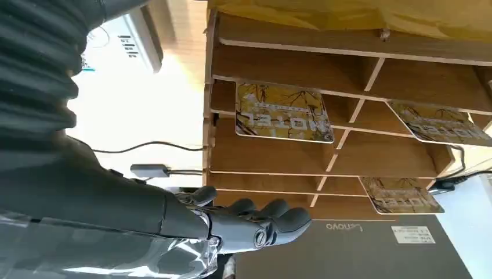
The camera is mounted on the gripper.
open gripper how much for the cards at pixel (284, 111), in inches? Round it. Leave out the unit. 2
